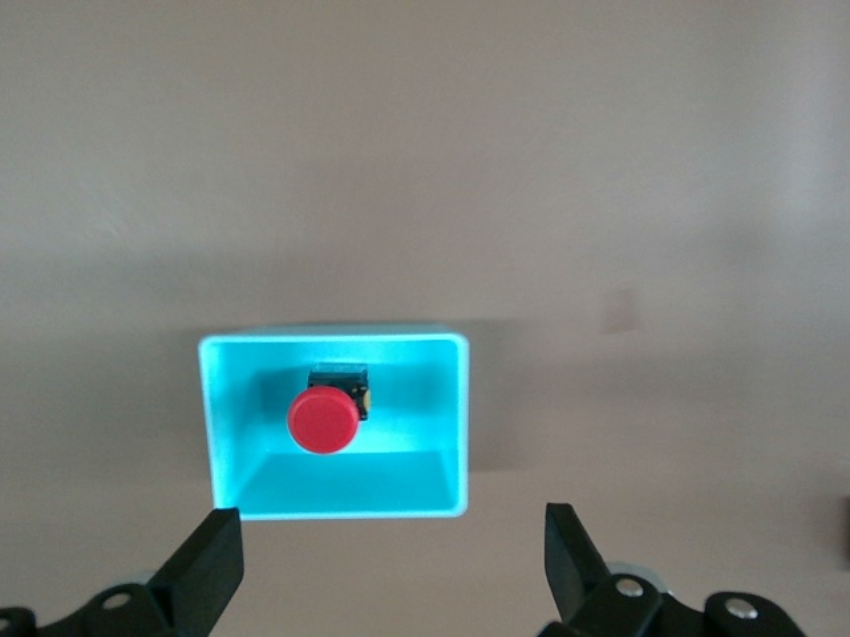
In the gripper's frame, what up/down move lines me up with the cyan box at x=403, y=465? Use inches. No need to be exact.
The TCP, moving up or down in gripper coordinates to center on the cyan box at x=403, y=465, needs to go 2 in down.
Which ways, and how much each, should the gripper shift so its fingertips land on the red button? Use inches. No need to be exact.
Go 2 in to the left, 0 in up and 4 in forward.
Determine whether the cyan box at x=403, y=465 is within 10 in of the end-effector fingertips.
yes
